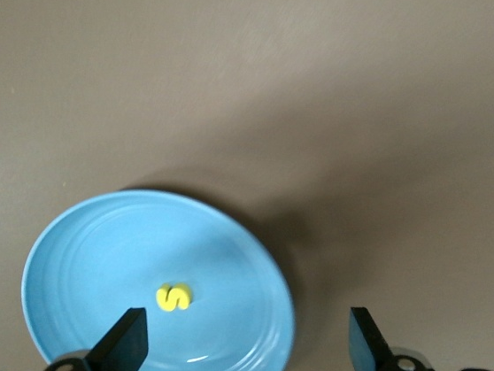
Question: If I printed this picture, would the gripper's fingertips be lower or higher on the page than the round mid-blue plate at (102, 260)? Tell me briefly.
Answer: The gripper's fingertips are lower in the picture.

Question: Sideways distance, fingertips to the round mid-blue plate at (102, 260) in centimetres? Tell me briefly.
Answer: About 11.7 cm left, I think.

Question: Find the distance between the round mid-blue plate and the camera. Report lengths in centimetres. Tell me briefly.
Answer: The depth is 25.7 cm.

